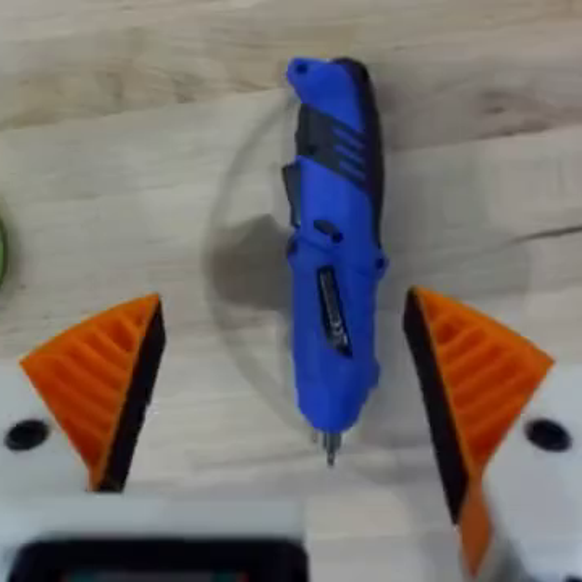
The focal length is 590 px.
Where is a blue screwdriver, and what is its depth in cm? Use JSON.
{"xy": [335, 170], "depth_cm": 31.3}
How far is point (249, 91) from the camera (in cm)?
34.7
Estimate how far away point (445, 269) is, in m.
0.357
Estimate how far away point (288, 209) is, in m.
0.356
